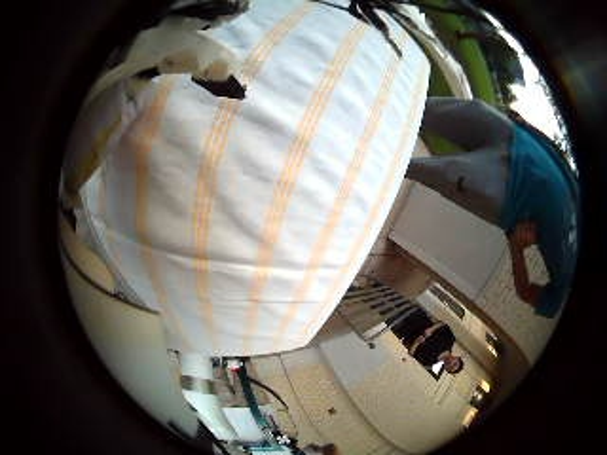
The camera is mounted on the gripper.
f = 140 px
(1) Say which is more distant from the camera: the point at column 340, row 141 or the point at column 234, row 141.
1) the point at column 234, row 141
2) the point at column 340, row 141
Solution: 2
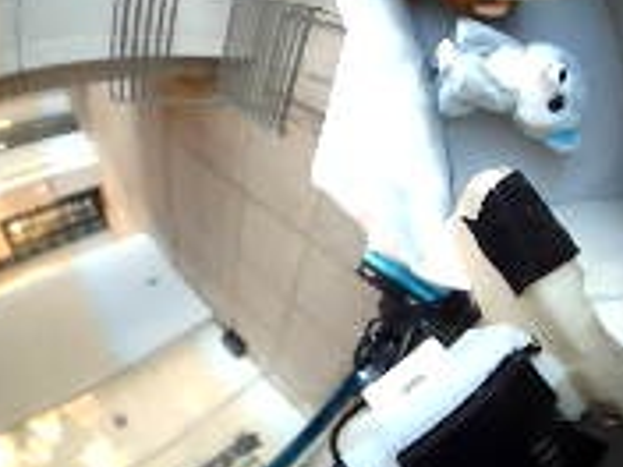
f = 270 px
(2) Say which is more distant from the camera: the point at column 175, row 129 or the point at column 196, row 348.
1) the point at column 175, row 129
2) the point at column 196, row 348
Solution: 2
